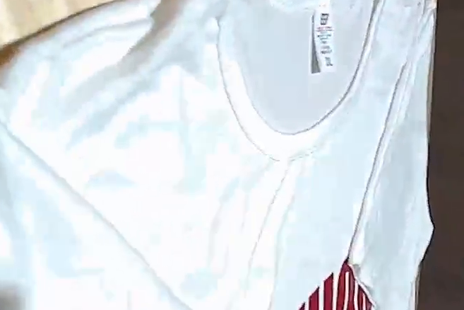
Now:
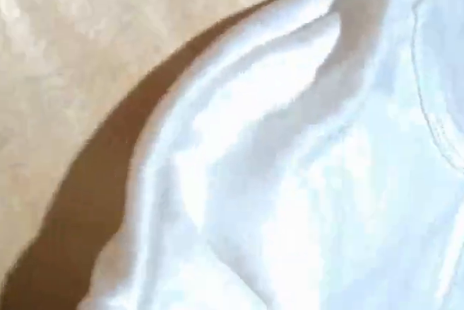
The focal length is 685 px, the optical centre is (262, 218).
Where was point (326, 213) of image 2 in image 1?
[155, 134]
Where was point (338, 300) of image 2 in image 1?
[164, 206]
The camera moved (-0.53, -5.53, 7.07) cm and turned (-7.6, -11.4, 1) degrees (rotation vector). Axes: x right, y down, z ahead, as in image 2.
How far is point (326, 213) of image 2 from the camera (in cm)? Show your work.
In image 1: (155, 134)
Lens distortion: small
Without the rotation = (155, 134) rotated by (7.6, 11.4, -1) degrees = (289, 42)
Shift in y = 42 − 213 = -171 px
Pixels from centre = 42 − 218 = -176 px
Depth = (focal length × move down − pixels from centre × move ahead) ÷ shift = (685 × (-5.53) − (-176) × 7.07) ÷ (-171) = (-3788.05 − (-1244.32)) ÷ (-171) = -2543.73 ÷ (-171) = 14.9 cm
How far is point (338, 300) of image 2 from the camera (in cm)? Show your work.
In image 1: (164, 206)
Lens distortion: small
Without the rotation = (164, 206) rotated by (7.6, 11.4, -1) degrees = (300, 115)
Shift in y = 115 − 300 = -185 px
Pixels from centre = 115 − 218 = -103 px
Depth = (focal length × move down − pixels from centre × move ahead) ÷ shift = (685 × (-5.53) − (-103) × 7.07) ÷ (-185) = (-3788.05 − (-728.21)) ÷ (-185) = -3059.84 ÷ (-185) = 16.5 cm
